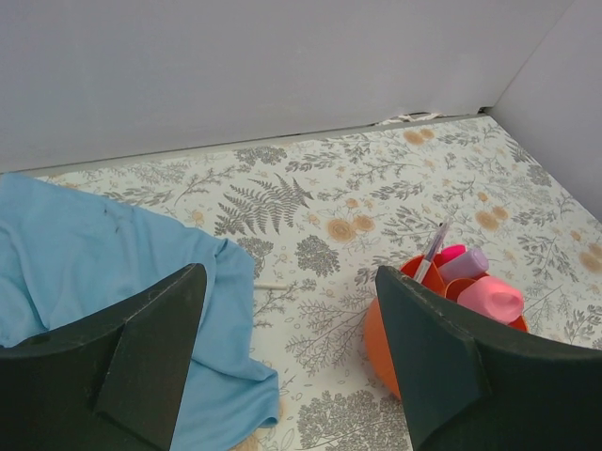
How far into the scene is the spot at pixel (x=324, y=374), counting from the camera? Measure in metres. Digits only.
0.389
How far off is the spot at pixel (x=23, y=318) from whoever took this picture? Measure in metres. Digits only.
0.331
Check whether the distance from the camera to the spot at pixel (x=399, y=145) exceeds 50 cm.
Yep
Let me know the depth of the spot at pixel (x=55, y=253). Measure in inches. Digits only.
14.9
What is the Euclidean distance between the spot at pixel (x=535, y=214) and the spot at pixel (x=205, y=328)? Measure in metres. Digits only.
0.586
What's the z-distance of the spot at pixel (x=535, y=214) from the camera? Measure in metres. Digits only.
0.634
